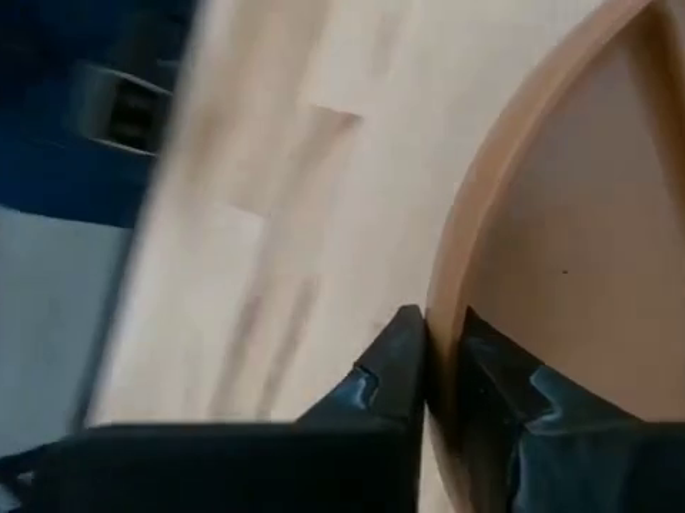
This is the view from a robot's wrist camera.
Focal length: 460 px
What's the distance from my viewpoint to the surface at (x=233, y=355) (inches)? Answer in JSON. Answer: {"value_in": 11.6}
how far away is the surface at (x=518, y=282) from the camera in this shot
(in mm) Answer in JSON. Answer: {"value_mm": 106}
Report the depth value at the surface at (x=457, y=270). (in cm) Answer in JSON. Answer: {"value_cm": 8.5}
